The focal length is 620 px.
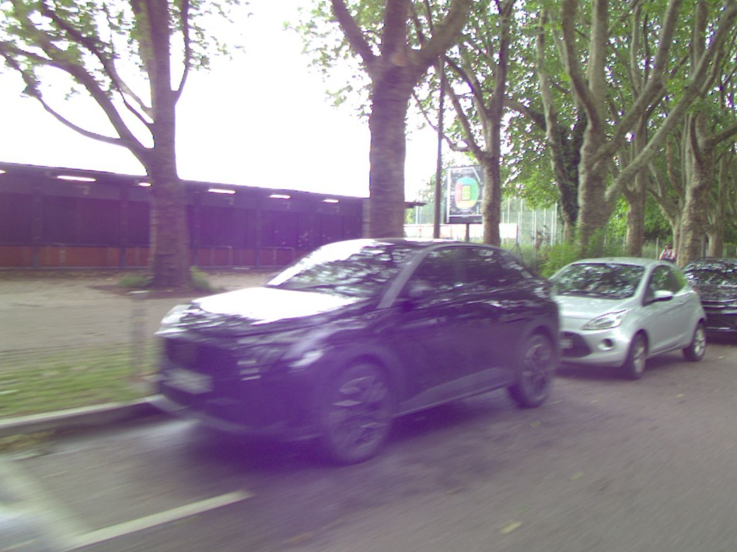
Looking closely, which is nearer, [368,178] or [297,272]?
[297,272]

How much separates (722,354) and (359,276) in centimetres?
687

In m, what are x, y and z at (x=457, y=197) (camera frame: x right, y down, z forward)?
(4.36, -3.80, 32.03)

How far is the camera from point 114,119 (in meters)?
14.5

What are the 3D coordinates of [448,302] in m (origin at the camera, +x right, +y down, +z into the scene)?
(0.66, 0.21, 5.40)

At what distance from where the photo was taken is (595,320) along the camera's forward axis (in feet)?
27.3

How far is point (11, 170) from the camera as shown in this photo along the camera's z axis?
1891 centimetres

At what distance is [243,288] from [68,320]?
5.15 m

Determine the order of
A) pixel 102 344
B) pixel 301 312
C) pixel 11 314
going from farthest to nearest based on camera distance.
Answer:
pixel 11 314 → pixel 102 344 → pixel 301 312

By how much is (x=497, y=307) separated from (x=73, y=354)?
4.79 meters

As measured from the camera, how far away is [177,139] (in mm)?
16195

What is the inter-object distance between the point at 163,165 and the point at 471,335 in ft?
35.3

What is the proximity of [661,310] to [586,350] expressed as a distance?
1316mm

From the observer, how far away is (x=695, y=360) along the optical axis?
995 cm

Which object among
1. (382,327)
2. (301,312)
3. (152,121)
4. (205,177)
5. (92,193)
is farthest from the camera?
(205,177)

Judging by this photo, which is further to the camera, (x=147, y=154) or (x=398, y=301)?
(x=147, y=154)

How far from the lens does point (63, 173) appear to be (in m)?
19.3

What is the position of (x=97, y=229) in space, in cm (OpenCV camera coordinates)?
(-981, -163, 2162)

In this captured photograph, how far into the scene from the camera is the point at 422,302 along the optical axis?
203 inches

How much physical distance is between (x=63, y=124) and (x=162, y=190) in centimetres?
261

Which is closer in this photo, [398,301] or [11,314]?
[398,301]

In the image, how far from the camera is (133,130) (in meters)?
14.7

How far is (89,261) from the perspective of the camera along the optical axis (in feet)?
70.6
